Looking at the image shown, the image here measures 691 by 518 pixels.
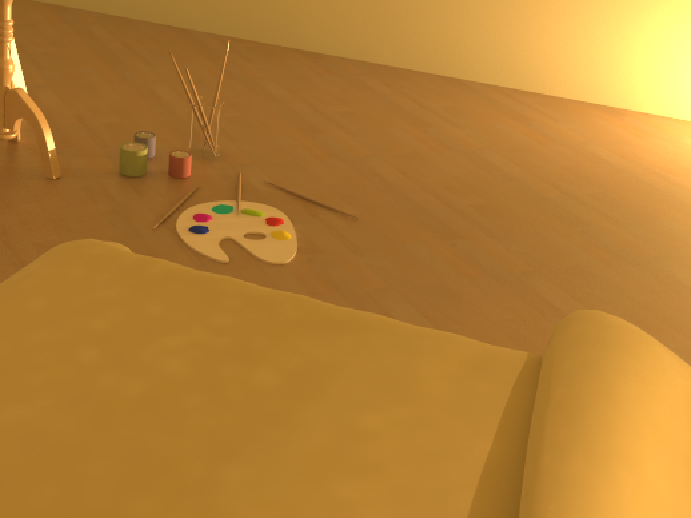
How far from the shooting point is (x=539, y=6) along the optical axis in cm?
417

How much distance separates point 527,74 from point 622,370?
3002 millimetres

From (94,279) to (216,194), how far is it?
4.86 feet

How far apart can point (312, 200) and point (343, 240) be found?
0.24 meters

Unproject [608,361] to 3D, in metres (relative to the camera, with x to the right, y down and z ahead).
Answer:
(0.30, 0.12, 1.41)

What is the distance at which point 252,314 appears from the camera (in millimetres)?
1546

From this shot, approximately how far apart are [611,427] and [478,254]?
5.34ft

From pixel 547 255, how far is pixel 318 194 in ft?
2.04

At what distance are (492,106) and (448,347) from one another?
2.66 meters

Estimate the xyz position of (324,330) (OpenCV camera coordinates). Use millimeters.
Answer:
(-27, 91, 1528)

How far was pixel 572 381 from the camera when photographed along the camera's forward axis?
1.36 meters

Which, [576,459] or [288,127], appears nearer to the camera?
[576,459]

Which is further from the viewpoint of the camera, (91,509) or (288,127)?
(288,127)

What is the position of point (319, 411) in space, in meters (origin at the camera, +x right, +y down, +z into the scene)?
(-0.03, 0.17, 1.35)

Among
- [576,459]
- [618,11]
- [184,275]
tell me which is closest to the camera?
[576,459]

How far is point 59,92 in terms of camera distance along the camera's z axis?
3.69 metres

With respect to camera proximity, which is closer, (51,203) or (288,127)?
(51,203)

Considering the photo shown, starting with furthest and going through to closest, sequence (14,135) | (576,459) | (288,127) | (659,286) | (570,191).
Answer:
(288,127)
(570,191)
(14,135)
(659,286)
(576,459)

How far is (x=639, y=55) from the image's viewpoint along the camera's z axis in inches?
163

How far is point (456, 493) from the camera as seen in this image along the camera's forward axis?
1.24m

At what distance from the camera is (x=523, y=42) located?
167 inches

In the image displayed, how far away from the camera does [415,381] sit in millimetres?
1436

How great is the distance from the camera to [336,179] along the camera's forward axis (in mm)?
3251
